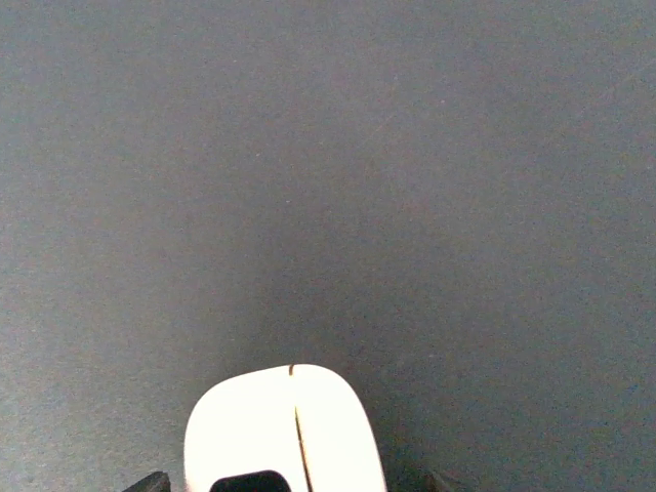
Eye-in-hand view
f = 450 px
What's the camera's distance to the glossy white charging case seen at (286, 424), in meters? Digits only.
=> 0.099
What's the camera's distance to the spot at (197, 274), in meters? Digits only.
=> 0.129
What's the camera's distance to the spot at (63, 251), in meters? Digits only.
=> 0.133
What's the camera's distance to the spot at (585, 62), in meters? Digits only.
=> 0.143
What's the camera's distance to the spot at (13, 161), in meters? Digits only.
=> 0.143
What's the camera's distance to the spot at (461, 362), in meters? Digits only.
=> 0.120
